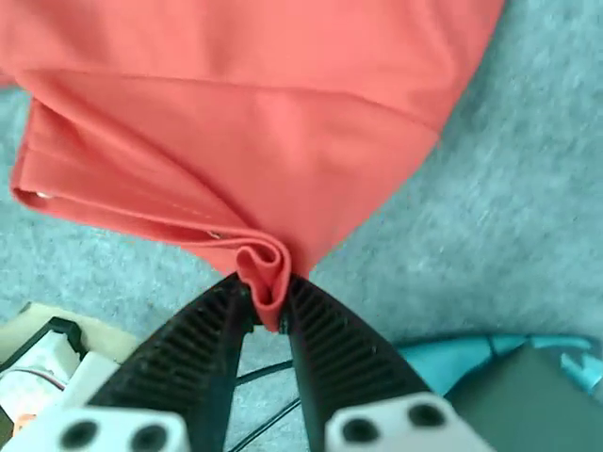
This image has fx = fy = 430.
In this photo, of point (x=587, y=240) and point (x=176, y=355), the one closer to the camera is point (x=176, y=355).
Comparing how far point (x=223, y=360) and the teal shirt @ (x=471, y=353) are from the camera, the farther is the teal shirt @ (x=471, y=353).
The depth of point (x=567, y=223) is 199 mm.
